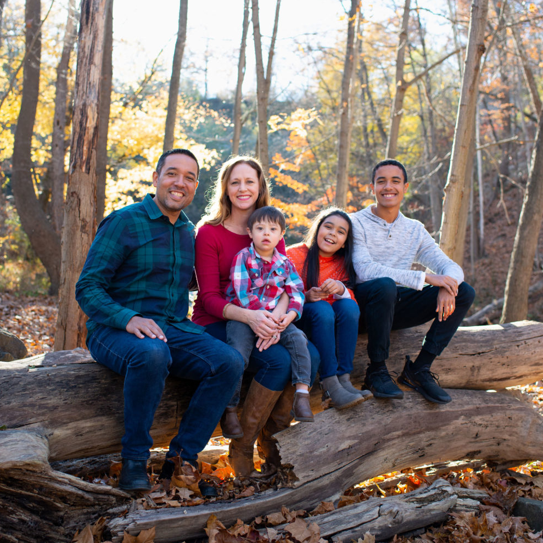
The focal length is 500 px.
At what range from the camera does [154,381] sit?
2.99m

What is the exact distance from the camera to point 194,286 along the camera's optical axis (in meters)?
3.90

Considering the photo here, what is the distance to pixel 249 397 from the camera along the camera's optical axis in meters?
3.48

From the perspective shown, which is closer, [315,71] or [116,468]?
[116,468]

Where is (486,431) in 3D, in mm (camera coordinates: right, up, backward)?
(1892, -1408, -4382)

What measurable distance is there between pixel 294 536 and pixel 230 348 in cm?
117

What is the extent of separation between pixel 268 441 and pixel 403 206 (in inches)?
784

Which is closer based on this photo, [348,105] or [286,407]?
[286,407]

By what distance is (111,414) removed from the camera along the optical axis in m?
3.32

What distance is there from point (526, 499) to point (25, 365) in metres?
3.69

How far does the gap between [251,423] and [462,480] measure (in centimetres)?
200

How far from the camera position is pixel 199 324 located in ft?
12.3

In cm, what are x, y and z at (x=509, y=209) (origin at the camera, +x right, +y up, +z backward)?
(962, 251, -2011)

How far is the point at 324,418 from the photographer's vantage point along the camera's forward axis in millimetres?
3534

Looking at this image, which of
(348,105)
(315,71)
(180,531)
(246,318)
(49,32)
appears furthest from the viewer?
(315,71)

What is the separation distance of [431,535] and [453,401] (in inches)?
50.7

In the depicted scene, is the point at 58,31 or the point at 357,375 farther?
the point at 58,31

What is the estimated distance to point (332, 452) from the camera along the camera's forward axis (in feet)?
11.4

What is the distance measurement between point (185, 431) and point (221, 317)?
32.4 inches

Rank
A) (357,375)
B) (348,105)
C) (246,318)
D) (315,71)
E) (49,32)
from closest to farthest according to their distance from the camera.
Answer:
(246,318) → (357,375) → (348,105) → (49,32) → (315,71)

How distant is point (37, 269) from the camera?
52.3 ft

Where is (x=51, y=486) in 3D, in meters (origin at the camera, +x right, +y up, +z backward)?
(-1.20, -1.17, -2.73)

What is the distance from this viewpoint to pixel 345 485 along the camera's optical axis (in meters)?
3.55
